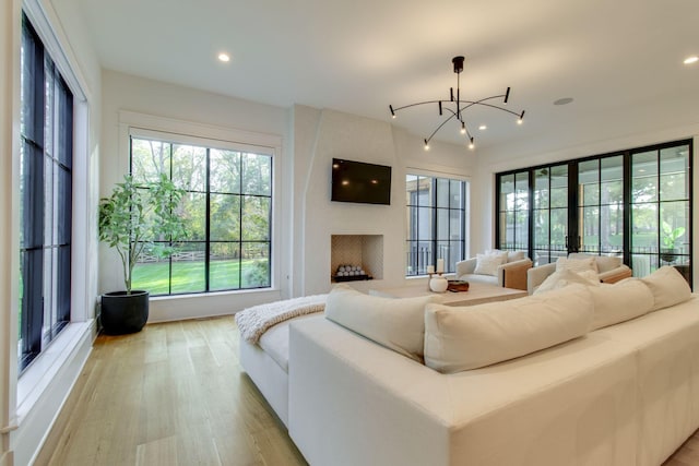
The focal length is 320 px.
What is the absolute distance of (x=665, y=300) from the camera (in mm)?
1870

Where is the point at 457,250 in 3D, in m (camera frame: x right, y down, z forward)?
(2.31, 0.37, 6.91)

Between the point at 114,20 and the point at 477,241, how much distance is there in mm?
6595

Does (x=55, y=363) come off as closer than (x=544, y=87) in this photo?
Yes

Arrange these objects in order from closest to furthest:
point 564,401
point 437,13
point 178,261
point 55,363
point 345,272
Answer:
point 564,401
point 55,363
point 437,13
point 178,261
point 345,272

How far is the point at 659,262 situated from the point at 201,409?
577 centimetres

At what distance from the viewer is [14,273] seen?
143 cm

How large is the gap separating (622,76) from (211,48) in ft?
15.0

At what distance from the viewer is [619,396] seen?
118 centimetres

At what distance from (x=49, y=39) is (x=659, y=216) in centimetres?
675

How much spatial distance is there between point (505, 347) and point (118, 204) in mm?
3755

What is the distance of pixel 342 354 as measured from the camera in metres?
1.24

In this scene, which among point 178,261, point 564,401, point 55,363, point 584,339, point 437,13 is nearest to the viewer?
point 564,401

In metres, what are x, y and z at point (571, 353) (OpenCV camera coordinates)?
(0.83, 0.45, 1.20)

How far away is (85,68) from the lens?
2.88 metres

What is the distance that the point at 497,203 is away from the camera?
660cm

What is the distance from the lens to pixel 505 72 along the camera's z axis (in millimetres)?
3646

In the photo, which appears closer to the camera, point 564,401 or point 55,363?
point 564,401

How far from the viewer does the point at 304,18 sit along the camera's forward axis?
2.78m

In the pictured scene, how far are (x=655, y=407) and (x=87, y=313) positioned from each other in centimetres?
406

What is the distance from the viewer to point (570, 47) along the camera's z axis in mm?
3146

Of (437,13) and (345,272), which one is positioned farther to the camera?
(345,272)

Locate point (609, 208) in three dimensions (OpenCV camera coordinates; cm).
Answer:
(400, -37, 495)
